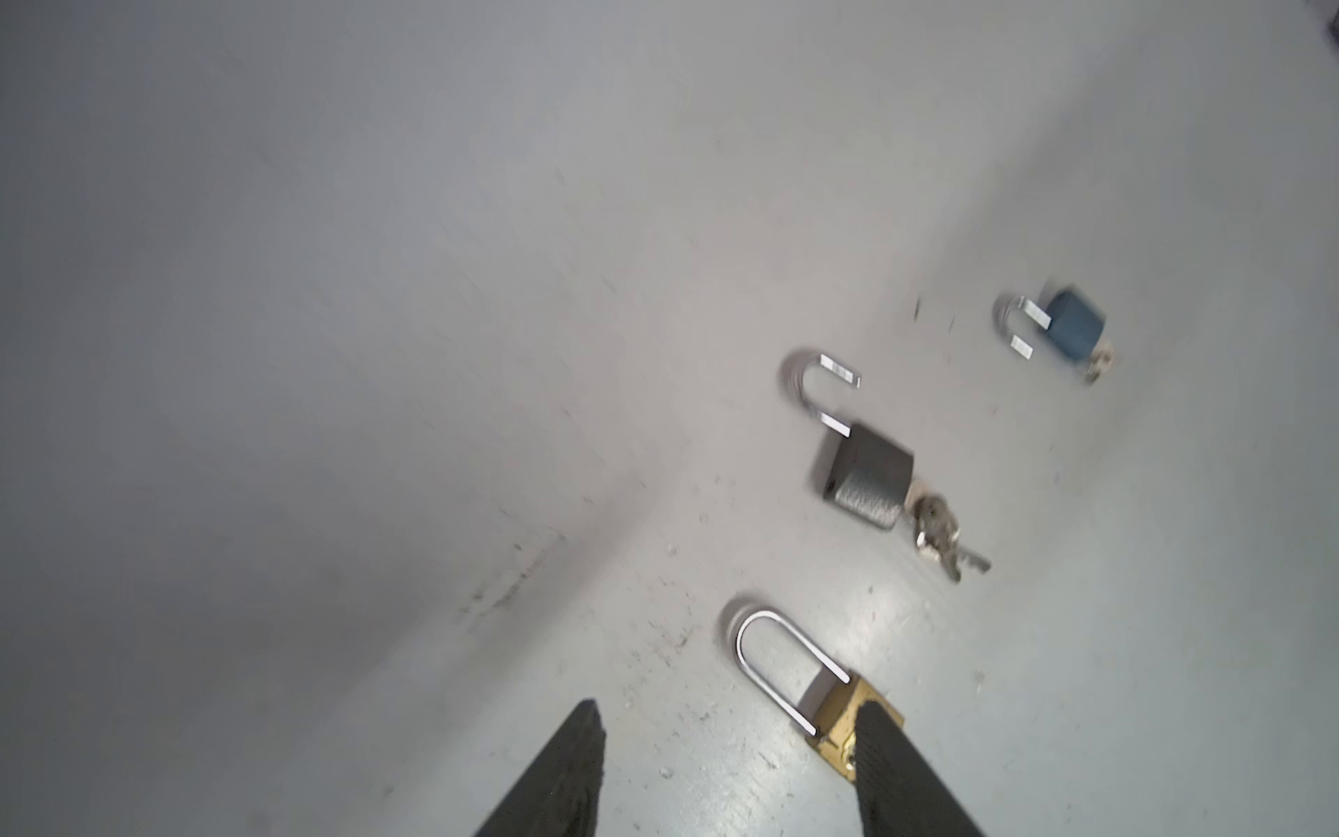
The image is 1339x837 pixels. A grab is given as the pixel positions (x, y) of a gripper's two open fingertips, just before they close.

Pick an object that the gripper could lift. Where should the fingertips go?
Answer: [[809, 446], [916, 506]]

